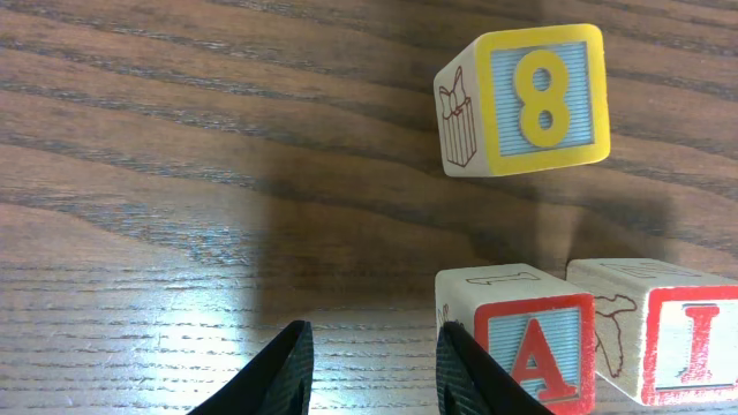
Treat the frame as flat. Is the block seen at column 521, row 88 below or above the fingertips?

The block seen at column 521, row 88 appears above the fingertips in the frame.

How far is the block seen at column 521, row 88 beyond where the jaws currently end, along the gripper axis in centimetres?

Around 1.1 cm forward.

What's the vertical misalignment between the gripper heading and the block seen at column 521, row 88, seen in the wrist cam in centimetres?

Should be 6.0 cm up.

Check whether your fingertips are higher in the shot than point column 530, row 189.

No.

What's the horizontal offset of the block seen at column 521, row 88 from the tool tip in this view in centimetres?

Roughly 3.2 cm right.

